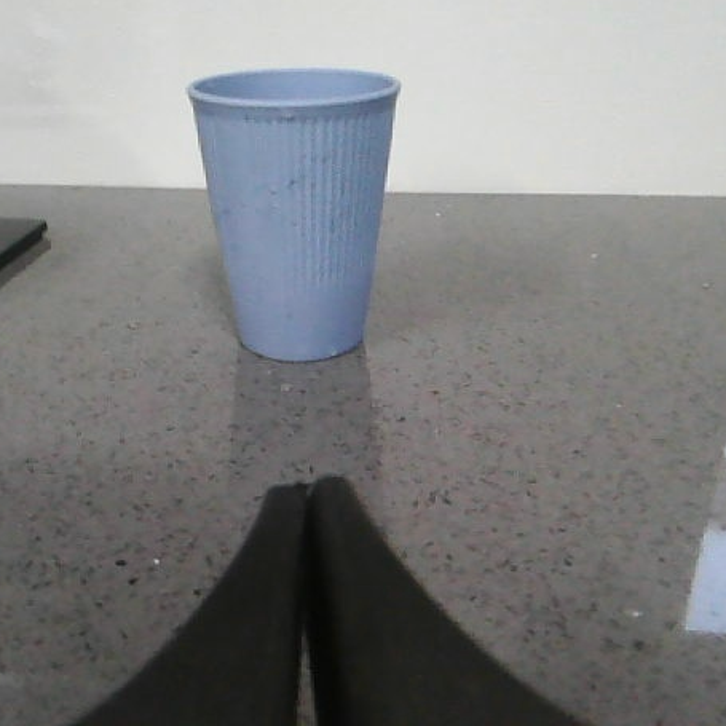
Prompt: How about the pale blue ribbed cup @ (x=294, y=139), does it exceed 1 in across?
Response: yes

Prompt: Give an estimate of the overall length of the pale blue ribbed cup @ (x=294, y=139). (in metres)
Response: approx. 0.127 m

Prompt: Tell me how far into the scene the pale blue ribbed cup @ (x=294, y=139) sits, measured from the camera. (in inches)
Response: approx. 11.0 in

